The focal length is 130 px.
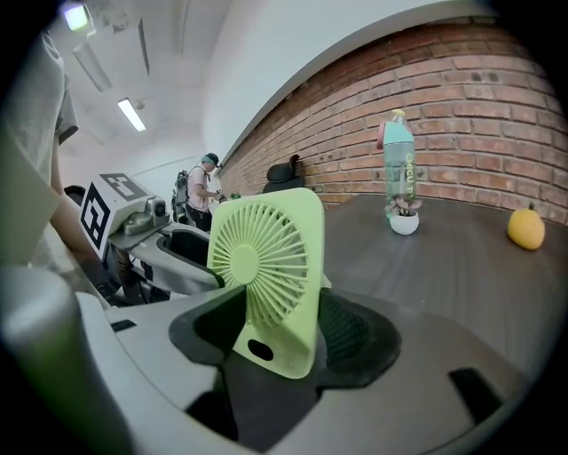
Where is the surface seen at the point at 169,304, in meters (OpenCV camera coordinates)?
(-0.053, 0.039, 0.047)

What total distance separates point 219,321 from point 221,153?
8.147 ft

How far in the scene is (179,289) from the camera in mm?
101

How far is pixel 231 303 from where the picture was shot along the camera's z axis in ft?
0.235

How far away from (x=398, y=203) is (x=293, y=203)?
0.867 ft

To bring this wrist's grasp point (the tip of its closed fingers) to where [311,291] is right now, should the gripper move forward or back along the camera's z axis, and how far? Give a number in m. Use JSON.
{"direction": "back", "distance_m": 0.024}

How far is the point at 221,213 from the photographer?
12.1 centimetres

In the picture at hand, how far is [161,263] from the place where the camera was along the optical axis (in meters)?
0.096

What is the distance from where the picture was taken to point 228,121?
1.331 metres

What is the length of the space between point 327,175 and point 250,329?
81.9 centimetres

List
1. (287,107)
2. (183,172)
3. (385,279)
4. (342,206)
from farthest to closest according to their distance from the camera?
(183,172) → (287,107) → (342,206) → (385,279)

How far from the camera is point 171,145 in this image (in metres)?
2.784

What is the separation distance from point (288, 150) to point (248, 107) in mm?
541

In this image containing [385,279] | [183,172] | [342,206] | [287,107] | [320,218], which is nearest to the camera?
[320,218]

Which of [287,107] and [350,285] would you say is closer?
[350,285]

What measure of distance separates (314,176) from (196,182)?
149.9 cm

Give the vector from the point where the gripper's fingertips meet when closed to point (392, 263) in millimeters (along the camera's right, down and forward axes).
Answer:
(187, 12, 72)

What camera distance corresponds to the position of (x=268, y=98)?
27.03 inches

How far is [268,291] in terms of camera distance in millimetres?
93

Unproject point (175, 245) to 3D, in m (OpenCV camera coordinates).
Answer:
(-0.143, 0.030, 0.152)

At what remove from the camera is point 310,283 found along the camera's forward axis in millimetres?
84

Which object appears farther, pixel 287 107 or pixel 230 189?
pixel 230 189

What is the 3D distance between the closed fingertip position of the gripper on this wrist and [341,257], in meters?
0.171

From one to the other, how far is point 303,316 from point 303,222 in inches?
2.62

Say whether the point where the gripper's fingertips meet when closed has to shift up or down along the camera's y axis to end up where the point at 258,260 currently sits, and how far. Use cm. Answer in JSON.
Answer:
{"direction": "up", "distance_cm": 2.5}

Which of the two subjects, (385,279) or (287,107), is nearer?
(385,279)

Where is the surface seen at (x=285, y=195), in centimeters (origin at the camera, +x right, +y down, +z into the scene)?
(0.3, -2.1, 10.0)
